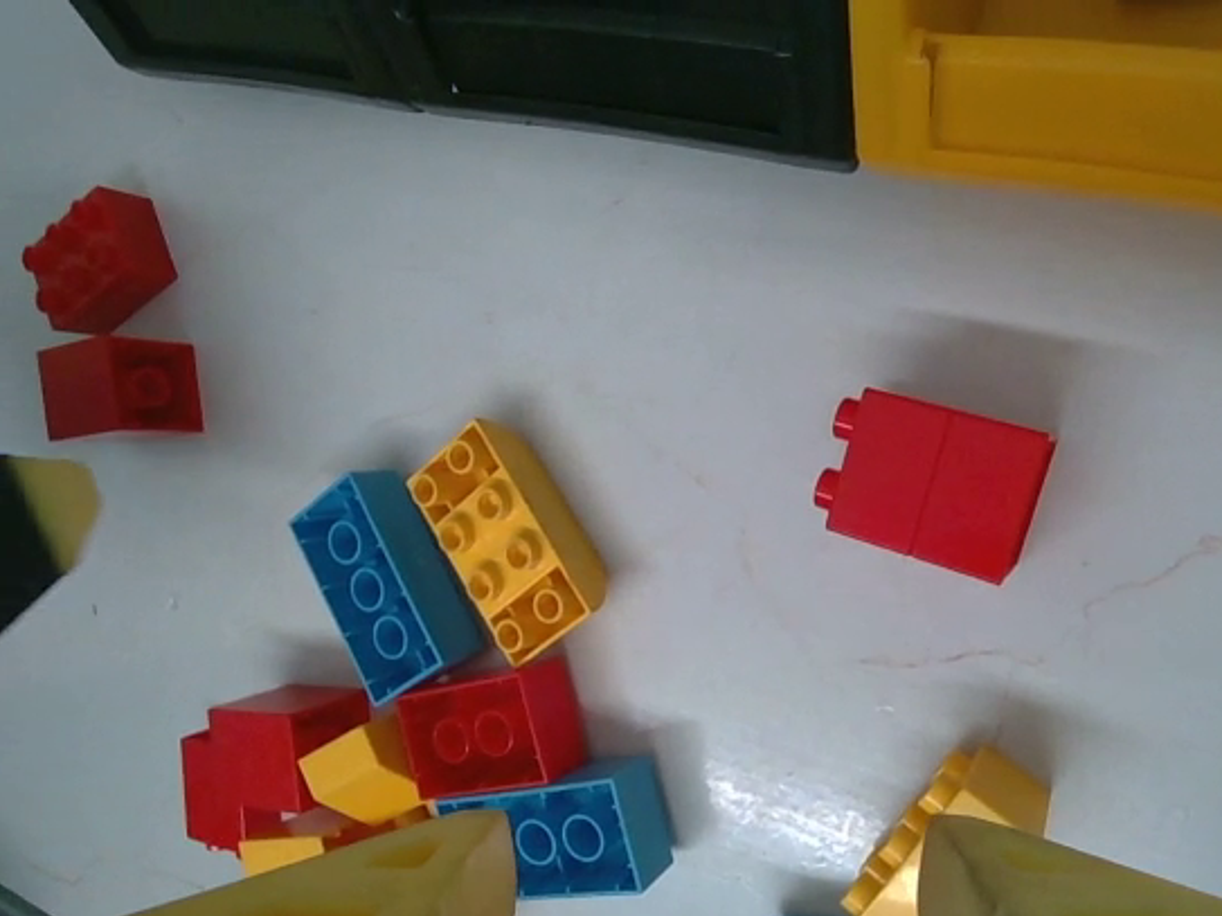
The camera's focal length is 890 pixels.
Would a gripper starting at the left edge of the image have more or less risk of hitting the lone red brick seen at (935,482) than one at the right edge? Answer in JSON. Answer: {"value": "less"}
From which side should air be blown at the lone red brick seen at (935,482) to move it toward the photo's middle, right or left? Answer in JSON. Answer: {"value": "right"}
